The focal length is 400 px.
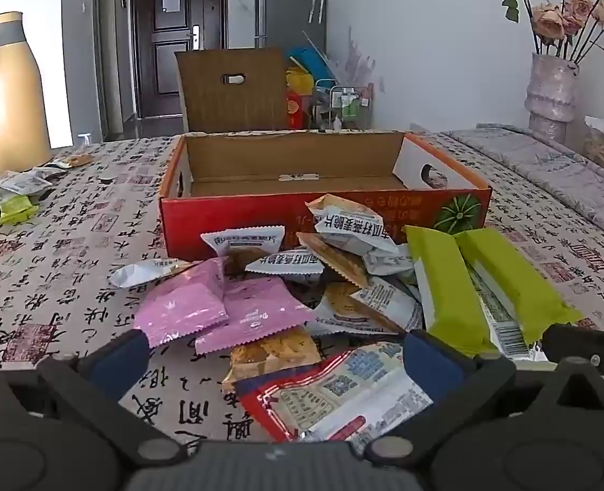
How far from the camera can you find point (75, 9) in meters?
2.276

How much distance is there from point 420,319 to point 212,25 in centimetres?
485.6

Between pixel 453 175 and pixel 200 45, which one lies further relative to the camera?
pixel 200 45

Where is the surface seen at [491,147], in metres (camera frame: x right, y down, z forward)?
(0.405, -0.206, 0.765)

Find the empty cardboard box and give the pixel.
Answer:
(317, 177)

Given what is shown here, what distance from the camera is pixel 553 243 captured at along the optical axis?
42.5cm

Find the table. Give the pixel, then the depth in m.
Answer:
(17, 305), 0.288 m

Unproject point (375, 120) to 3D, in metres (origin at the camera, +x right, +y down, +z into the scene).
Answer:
(0.427, -0.708, 2.173)

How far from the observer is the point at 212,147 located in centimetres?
52.5

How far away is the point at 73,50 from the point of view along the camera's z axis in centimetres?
236.8

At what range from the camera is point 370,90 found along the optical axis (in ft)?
7.126

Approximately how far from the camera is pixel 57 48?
83.92 inches

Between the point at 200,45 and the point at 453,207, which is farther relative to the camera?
the point at 200,45

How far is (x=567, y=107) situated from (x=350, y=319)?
81.9cm

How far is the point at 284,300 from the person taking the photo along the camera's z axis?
0.258 metres

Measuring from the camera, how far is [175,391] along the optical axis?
9.22 inches

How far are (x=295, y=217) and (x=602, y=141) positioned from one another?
73.1 centimetres

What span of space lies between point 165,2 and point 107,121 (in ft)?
5.834

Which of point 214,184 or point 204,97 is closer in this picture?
point 214,184
